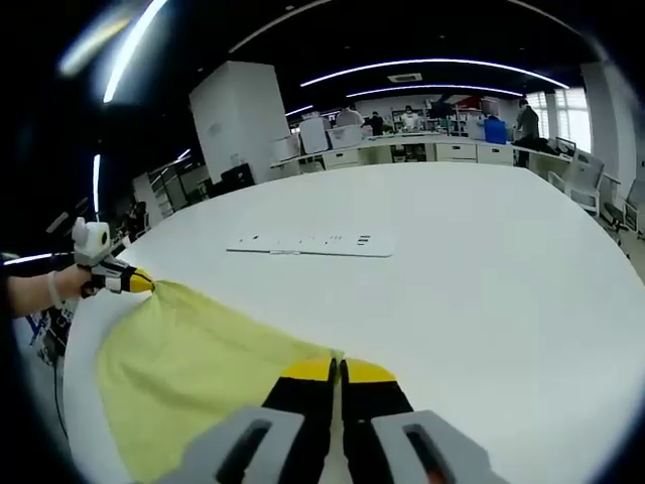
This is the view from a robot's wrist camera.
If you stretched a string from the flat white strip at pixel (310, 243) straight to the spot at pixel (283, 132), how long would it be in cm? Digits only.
312.9
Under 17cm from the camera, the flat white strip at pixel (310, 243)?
no
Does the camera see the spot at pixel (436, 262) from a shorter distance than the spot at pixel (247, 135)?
yes
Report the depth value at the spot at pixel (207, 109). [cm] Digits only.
204.4
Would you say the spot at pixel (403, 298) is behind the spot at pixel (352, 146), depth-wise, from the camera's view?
no
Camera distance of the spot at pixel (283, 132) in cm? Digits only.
272.0
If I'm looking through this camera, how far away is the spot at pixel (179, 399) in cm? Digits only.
10.3
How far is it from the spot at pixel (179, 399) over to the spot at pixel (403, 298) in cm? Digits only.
20.5
